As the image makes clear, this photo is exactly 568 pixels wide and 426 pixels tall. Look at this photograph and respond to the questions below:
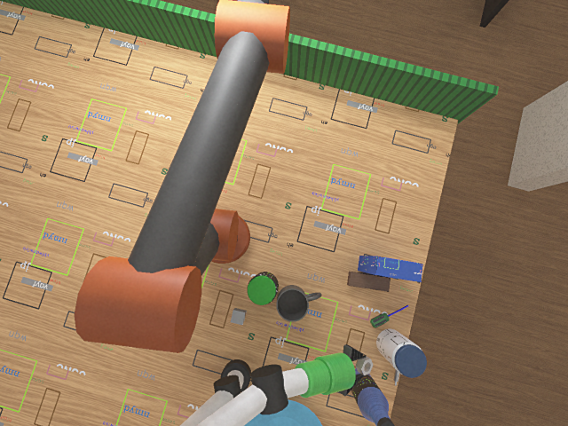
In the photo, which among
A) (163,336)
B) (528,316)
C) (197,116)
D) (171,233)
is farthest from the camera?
(528,316)

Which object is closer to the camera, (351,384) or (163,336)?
(163,336)

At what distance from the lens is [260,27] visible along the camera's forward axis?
508 millimetres

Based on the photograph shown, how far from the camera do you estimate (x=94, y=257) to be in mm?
856

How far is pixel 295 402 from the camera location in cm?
79.2

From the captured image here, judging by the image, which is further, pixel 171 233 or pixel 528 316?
pixel 528 316

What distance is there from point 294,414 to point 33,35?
1256mm

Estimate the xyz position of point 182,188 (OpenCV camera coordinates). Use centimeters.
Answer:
(-13.0, -3.1, 41.8)

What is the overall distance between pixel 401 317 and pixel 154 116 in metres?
0.85

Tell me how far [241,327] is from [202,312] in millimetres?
107

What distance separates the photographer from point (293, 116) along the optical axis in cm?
89.7

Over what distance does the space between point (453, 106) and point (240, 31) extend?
0.60 m

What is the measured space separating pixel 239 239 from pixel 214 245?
0.802ft

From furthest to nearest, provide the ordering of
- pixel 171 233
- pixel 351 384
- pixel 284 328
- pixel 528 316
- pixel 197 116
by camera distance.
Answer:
pixel 528 316, pixel 284 328, pixel 351 384, pixel 197 116, pixel 171 233

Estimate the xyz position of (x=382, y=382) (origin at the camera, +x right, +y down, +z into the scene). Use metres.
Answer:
(0.246, 0.421, 0.812)

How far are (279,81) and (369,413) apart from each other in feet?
2.72

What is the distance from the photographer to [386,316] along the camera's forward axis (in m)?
0.81

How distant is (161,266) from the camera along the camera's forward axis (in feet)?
1.27

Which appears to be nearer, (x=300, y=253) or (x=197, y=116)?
(x=197, y=116)

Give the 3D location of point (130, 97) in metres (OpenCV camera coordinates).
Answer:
(-0.429, -0.323, 0.909)

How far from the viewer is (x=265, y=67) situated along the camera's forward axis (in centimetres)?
53.0

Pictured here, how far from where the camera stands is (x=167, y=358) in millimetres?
823

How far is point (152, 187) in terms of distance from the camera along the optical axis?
0.88 metres
